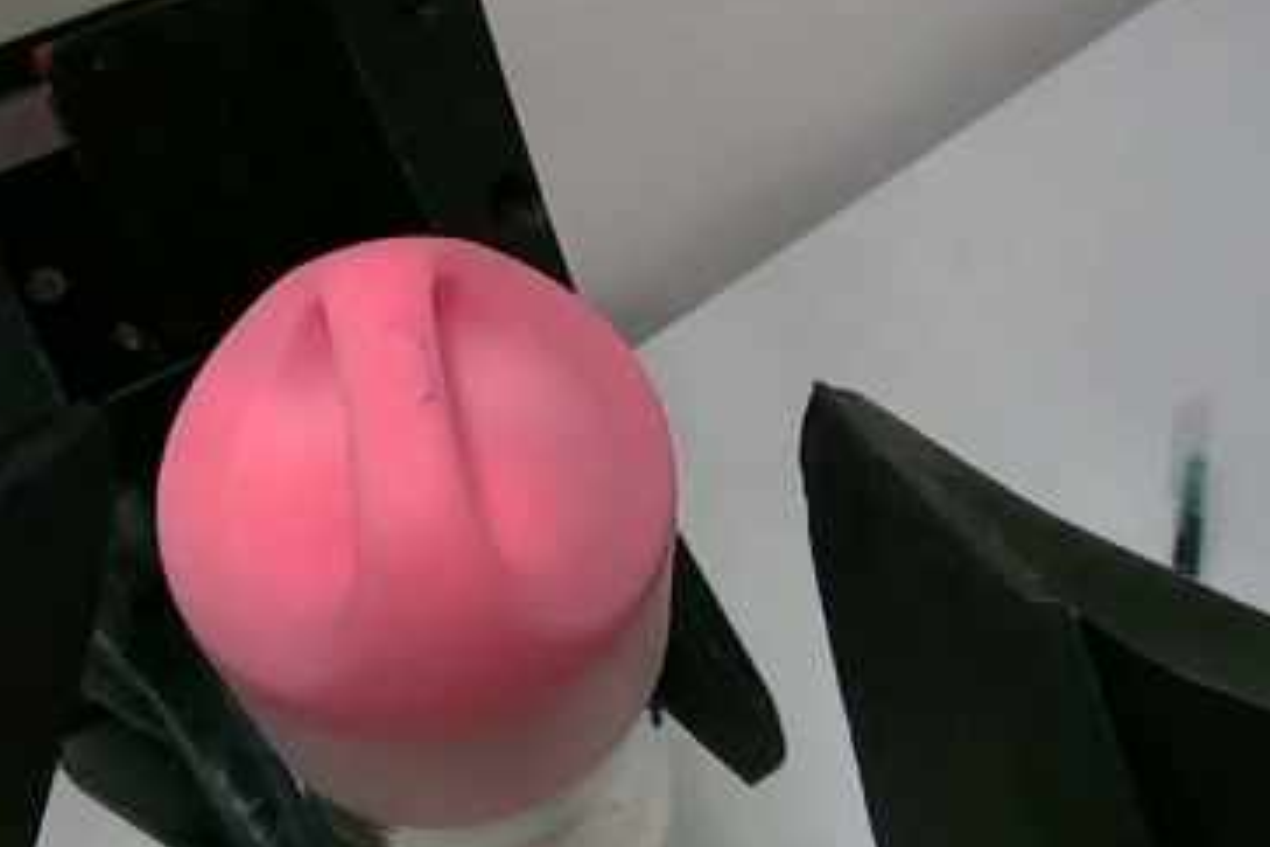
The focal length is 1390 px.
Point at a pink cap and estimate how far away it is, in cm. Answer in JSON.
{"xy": [418, 484], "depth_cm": 10.9}
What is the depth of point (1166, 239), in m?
0.617
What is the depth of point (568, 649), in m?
0.110
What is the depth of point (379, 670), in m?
0.107
